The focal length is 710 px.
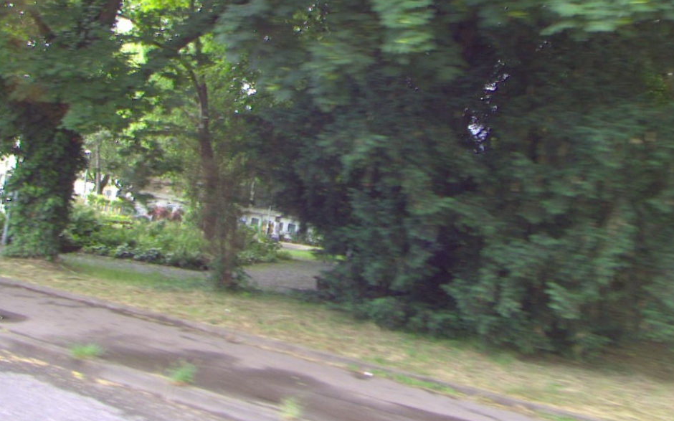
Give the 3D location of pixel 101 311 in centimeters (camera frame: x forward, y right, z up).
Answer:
(813, -278, -115)

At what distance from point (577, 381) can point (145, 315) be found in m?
4.80

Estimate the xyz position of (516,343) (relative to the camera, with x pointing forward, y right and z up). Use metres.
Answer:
(8.14, 2.00, -1.44)

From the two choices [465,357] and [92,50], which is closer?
[465,357]

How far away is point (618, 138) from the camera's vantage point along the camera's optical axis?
6100mm

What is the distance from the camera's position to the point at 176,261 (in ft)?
59.4

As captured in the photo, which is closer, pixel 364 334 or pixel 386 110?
pixel 386 110

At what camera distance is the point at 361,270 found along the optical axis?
1027 centimetres

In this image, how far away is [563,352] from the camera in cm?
901

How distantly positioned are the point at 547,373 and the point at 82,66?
23.2ft

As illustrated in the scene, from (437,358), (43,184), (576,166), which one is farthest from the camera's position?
(43,184)

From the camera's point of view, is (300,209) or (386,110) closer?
(386,110)

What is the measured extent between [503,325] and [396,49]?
3.76 metres

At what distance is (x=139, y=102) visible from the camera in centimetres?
1027

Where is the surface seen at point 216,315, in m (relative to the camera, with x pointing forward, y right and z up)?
(8.77, -1.51, -1.26)

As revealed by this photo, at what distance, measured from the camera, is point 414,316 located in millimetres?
9823

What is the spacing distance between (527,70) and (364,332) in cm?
367

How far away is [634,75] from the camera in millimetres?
8501

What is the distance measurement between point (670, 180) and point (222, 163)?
623cm

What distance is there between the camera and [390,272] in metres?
9.17

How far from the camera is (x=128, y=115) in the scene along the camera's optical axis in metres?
9.85

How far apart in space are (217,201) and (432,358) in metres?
4.49

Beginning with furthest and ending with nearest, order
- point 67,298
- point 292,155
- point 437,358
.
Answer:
point 292,155 > point 67,298 > point 437,358
